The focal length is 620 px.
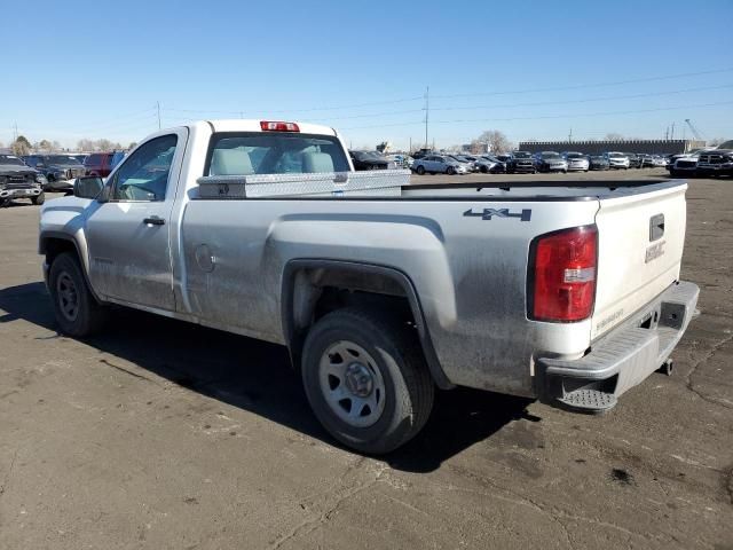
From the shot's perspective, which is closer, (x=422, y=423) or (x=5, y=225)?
(x=422, y=423)

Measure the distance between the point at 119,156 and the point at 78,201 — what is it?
843 inches

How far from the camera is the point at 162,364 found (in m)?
5.26

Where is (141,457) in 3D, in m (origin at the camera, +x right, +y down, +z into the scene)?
(-1.32, 1.07, 3.63)

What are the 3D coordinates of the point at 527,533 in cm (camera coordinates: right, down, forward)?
(74, 119, 286)

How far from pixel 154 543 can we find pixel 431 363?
1581 mm

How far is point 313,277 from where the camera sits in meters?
3.74

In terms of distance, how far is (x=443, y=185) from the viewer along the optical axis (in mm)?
5953

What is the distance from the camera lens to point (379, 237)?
329 cm

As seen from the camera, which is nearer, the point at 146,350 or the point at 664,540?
the point at 664,540

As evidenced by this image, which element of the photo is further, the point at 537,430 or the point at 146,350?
the point at 146,350

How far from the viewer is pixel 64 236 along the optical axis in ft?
18.8

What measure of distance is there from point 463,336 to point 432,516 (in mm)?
884

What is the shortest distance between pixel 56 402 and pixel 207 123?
7.72ft

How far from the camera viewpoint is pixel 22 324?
6645mm

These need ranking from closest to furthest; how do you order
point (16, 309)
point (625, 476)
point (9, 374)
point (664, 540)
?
point (664, 540), point (625, 476), point (9, 374), point (16, 309)

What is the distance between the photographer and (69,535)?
9.53 ft

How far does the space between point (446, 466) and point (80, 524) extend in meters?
1.90

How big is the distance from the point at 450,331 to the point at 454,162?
146 feet

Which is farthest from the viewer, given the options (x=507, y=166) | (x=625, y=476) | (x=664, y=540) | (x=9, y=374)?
(x=507, y=166)

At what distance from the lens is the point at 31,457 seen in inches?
144

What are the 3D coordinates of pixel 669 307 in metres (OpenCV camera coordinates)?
(1.90, 0.20, 3.88)

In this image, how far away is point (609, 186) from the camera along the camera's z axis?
456 cm
